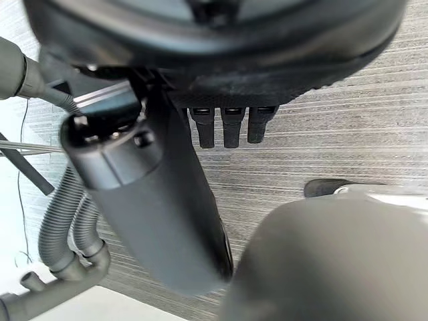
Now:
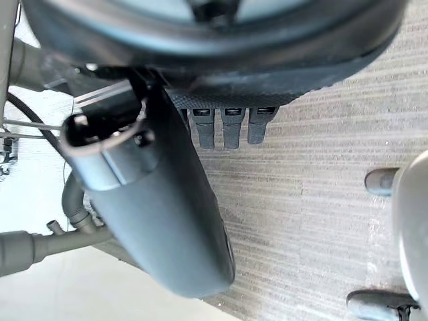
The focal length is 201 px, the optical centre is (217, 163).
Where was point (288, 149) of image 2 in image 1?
[292, 160]
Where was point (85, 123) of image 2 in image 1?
on the gripper
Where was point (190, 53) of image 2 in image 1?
on the gripper
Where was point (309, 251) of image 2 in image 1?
hidden
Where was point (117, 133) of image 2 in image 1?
on the gripper
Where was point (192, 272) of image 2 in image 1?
moved
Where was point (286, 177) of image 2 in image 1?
[291, 189]
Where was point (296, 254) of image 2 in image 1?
hidden
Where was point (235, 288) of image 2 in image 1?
hidden
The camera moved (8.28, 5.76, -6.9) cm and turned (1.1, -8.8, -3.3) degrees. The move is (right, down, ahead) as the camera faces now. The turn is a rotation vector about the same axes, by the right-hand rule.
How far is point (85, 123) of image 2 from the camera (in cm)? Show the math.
Match in image 1: it moves with the camera, so can't triangulate
Depth by eye ≈ 5.5 cm
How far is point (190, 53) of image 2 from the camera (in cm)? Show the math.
Match in image 1: it moves with the camera, so can't triangulate
Depth by eye ≈ 4.8 cm
